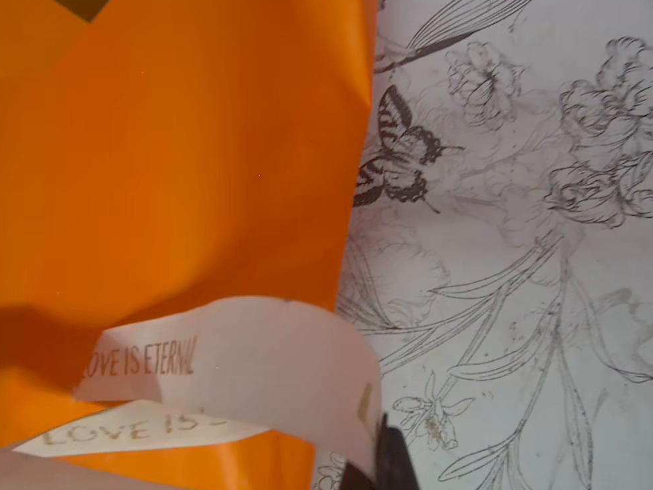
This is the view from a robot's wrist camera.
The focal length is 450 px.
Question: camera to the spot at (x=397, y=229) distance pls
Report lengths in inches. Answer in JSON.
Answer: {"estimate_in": 11.2}

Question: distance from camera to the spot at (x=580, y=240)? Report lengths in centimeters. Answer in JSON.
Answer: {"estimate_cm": 27.4}

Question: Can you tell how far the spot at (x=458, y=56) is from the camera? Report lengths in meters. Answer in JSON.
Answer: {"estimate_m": 0.303}

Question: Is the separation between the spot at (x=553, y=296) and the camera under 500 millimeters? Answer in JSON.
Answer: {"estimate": true}

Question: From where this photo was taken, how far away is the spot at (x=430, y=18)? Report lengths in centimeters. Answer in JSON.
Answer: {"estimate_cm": 31.0}

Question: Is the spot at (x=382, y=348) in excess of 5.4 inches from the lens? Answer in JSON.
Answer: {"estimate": true}

